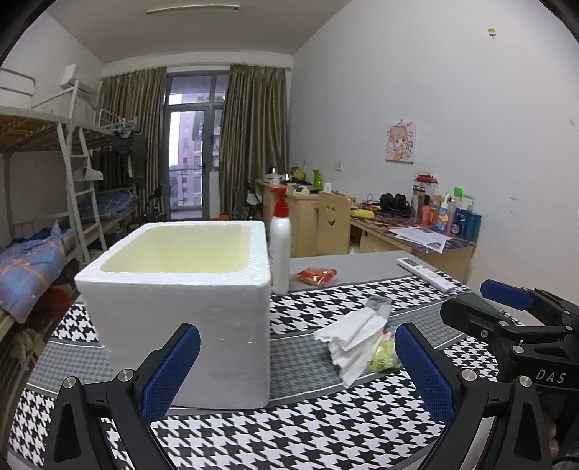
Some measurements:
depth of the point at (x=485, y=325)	8.7cm
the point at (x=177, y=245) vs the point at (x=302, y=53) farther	the point at (x=302, y=53)
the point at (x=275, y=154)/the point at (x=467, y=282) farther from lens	the point at (x=275, y=154)
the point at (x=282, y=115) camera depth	339.2cm
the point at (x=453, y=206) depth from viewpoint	99.9cm
